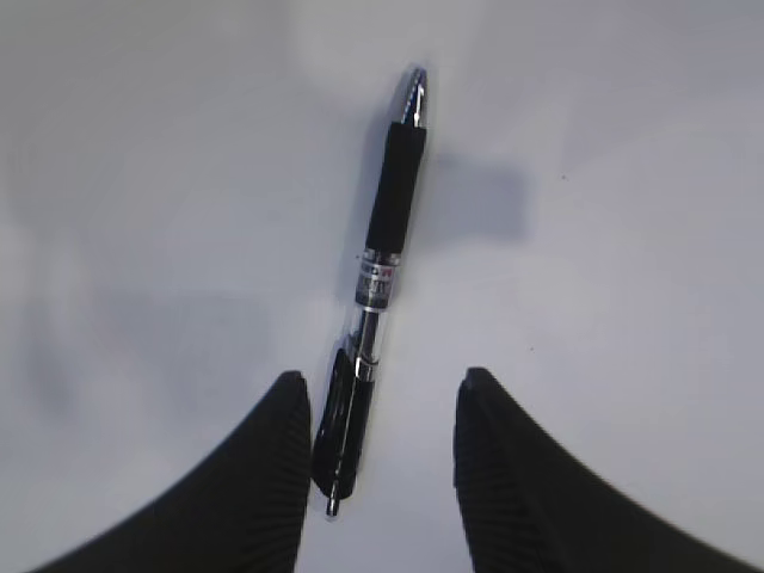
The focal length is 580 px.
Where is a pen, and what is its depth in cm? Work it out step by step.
Pixel: (356, 361)
Endpoints: (327, 497), (416, 68)
Size in pixels = sqrt((416 - 327)**2 + (497 - 68)**2) = 438 px
Real size ~ 14.2 cm
Depth = focal length * real size / size in pixels = 580 * 14.2 / 438 = 18.8 cm
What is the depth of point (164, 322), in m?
0.20
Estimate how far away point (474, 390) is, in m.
0.10
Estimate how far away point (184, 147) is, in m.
0.18
